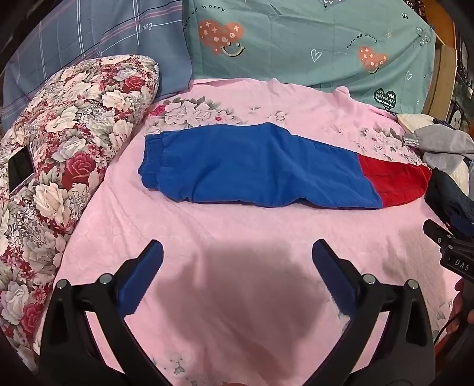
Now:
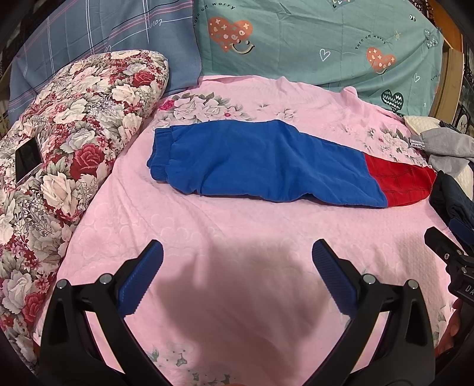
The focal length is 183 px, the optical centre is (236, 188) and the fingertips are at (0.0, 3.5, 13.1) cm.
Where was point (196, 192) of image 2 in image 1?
[188, 200]
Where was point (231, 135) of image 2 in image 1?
[222, 140]
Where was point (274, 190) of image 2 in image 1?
[266, 195]
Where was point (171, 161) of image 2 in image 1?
[162, 169]
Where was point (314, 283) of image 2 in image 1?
[309, 287]
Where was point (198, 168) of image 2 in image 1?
[189, 175]
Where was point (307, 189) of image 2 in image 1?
[300, 193]
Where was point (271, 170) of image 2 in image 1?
[264, 175]
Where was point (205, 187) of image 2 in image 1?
[197, 194]
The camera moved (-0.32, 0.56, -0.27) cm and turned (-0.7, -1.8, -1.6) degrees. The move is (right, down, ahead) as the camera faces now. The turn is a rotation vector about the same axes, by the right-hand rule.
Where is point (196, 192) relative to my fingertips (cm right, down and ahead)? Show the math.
Same point in image 1: (188, 200)
Lens distortion: small
Without the rotation = (188, 200) rotated by (0.7, 1.8, 1.6) degrees = (194, 196)
Shift in y = 196 - 192 = 4 px, too small to triangulate
Estimated depth: about 27.8 cm
Right of the camera: about -6.3 cm
Down from the camera: about 0.6 cm
From the fingertips = (right, down, depth) - fingertips = (-6.3, 0.6, 27.8) - (0.0, 3.5, 13.1) = (-6.3, -2.9, 14.7) cm
If I closed now, would that point be between the fingertips? no
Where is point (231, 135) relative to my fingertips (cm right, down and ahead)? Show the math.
Same point in image 1: (222, 140)
Lens distortion: small
Without the rotation = (222, 140) rotated by (0.7, 1.8, 1.6) degrees = (229, 137)
Shift in x = 229 - 231 = -2 px, too small to triangulate
Estimated depth: about 31.7 cm
Right of the camera: about -1.0 cm
Down from the camera: about -9.5 cm
From the fingertips = (right, down, depth) - fingertips = (-1.0, -9.5, 31.7) - (0.0, 3.5, 13.1) = (-1.0, -13.0, 18.6) cm
If I closed now, would that point be between the fingertips? no
